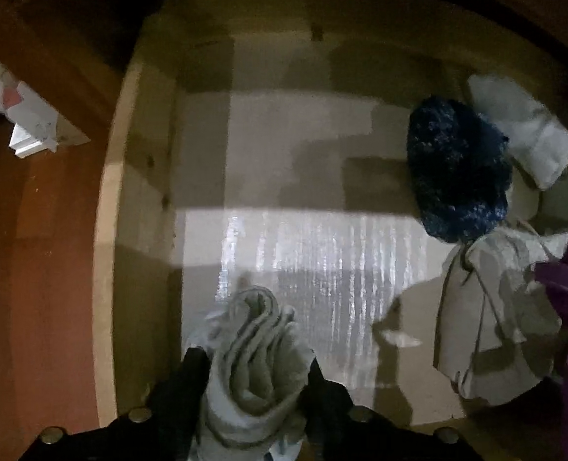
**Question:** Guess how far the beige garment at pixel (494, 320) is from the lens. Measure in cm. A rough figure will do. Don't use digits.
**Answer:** fourteen centimetres

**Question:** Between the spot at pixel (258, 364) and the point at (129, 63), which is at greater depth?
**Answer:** the point at (129, 63)

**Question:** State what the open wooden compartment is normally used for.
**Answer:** Storing things such as clothes

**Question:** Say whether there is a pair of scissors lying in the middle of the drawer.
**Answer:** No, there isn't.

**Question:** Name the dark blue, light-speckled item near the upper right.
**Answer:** A bundled piece of patterned cloth

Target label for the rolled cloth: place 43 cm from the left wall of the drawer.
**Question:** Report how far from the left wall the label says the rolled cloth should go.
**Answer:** The label says it should go 43 cm from the left wall.

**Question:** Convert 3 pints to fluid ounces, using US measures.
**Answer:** Three US pints equal 48 US fluid ounces.

